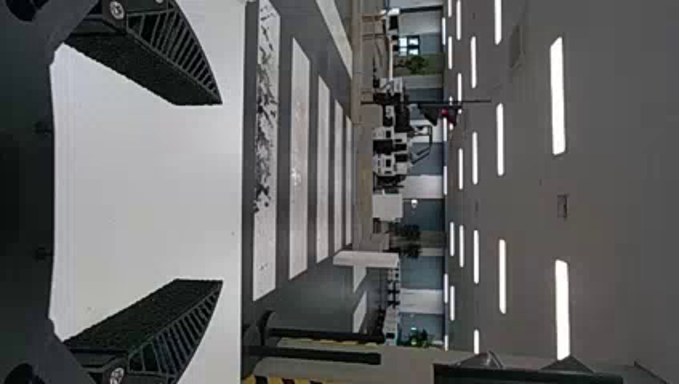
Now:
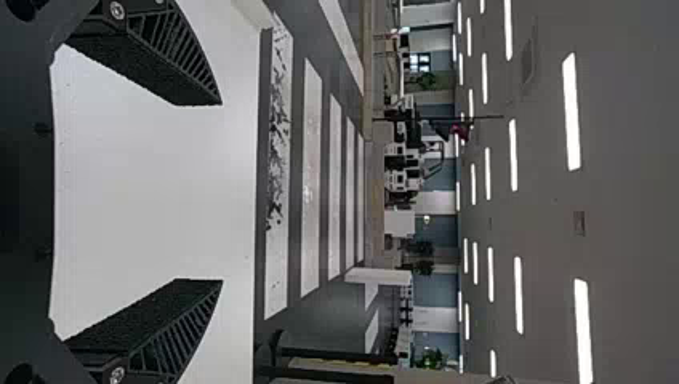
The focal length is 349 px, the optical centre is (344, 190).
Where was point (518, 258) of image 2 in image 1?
[502, 241]
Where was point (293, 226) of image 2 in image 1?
[281, 207]
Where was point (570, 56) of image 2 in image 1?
[558, 42]
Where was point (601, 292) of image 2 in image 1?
[581, 273]
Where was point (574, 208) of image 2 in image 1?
[557, 192]
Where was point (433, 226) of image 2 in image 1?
[420, 210]
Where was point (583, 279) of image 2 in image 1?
[564, 260]
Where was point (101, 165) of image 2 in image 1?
[81, 134]
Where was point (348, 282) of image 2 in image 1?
[336, 264]
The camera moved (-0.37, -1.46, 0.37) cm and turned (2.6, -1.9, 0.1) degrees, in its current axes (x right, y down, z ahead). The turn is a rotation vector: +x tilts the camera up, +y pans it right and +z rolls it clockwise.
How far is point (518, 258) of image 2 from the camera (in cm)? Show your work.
Same point in image 1: (502, 241)
Lens distortion: small
With the camera's turn undone = (502, 241) rotated by (-2.6, 1.9, -0.1) degrees = (518, 258)
Disparity in x = 518 - 518 = 0 px, too small to triangulate
Depth ≈ 590.8 cm
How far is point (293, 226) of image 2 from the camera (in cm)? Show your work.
Same point in image 1: (281, 207)
Lens distortion: small
With the camera's turn undone = (281, 207) rotated by (-2.6, 1.9, -0.1) degrees = (293, 223)
Disparity in y = 223 - 226 = -3 px, too small to triangulate
Depth ≈ 295.9 cm
